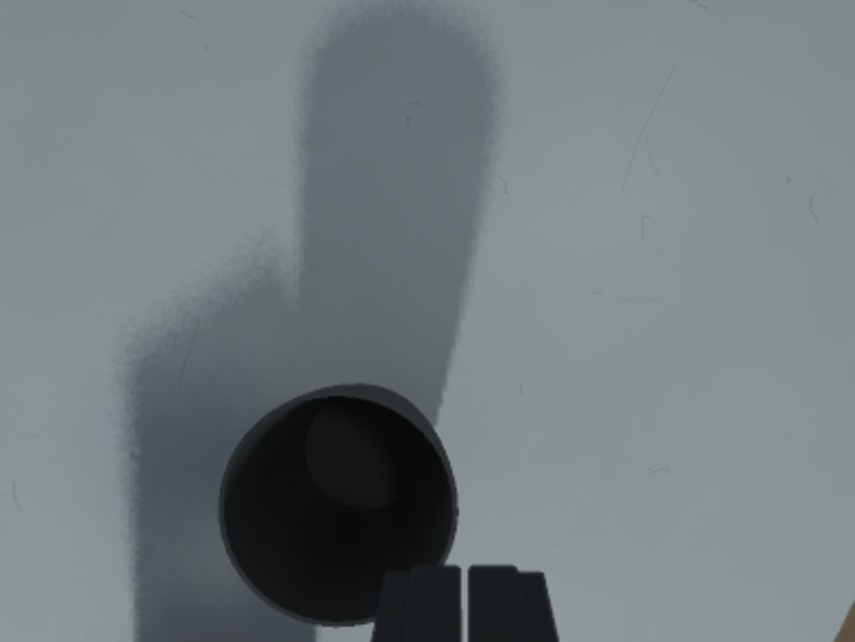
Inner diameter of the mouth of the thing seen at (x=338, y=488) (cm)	4.9
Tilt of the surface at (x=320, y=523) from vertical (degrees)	7
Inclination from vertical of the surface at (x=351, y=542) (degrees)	7
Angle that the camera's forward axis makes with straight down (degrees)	1
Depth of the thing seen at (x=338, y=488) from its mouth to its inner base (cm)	6.7
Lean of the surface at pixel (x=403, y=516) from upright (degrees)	7
